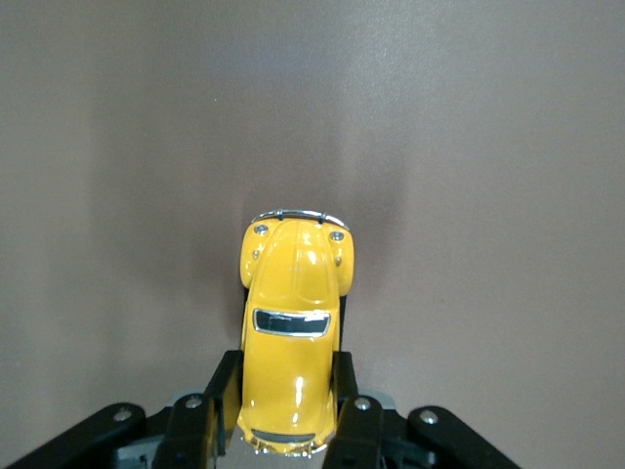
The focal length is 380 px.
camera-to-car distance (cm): 14.0
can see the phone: NO
